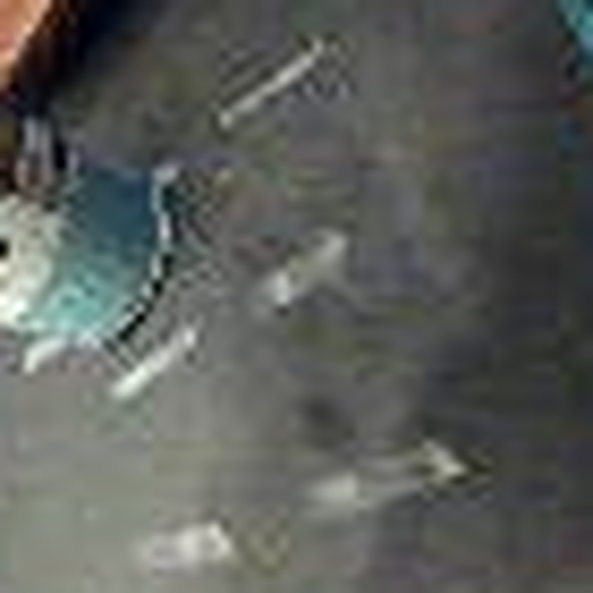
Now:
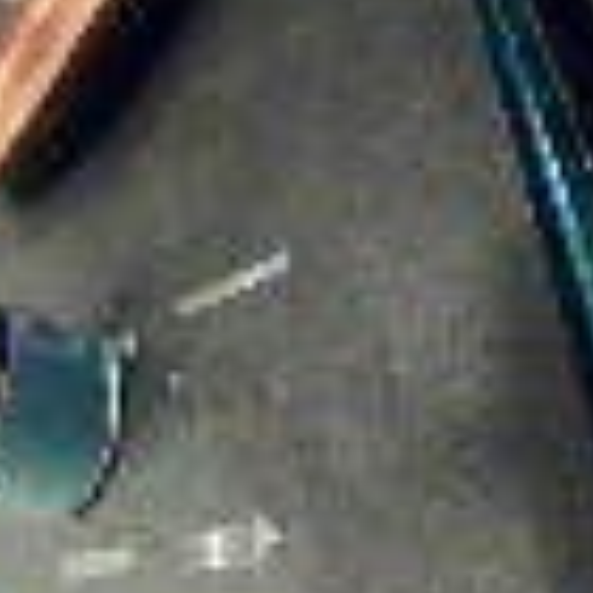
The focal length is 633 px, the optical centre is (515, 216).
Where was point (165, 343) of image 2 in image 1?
[208, 156]
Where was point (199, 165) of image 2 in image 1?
[218, 22]
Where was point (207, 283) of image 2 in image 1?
[244, 98]
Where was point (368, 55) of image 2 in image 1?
out of view
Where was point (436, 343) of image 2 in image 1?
[462, 63]
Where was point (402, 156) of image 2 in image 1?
out of view
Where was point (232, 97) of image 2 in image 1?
out of view
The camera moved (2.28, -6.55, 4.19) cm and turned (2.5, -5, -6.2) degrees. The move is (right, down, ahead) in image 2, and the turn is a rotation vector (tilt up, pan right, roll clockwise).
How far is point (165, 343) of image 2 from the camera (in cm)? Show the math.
Same point in image 1: (208, 156)
Lens distortion: too large to triangulate
Depth by eye ≈ 19.0 cm
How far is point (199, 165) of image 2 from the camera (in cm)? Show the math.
Same point in image 1: (218, 22)
Lens distortion: too large to triangulate
Depth by eye ≈ 22.3 cm
